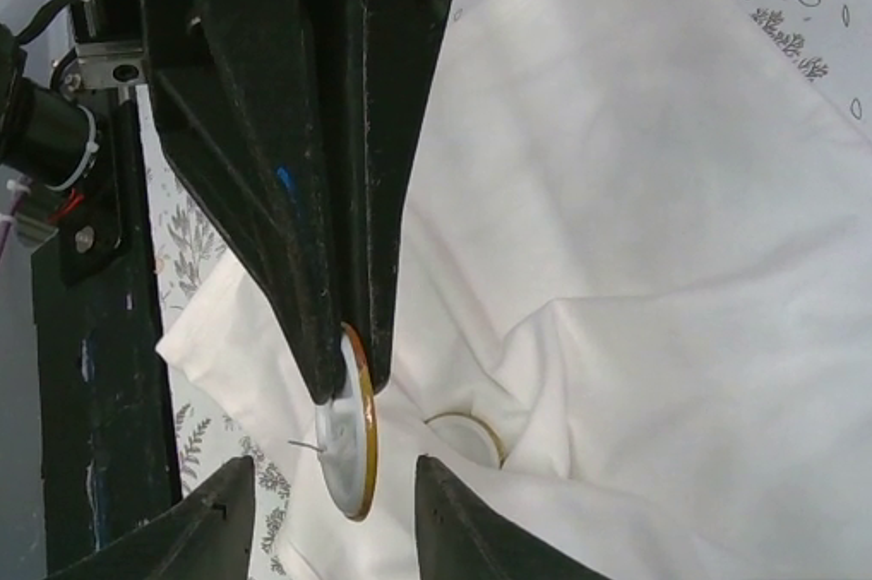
How big is the sideways gap from the hand to the white cloth garment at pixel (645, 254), and which way? Answer: It comes to 11.8 cm right.
How far to go forward till I'm level with the white cloth garment? Answer: About 12.4 cm.
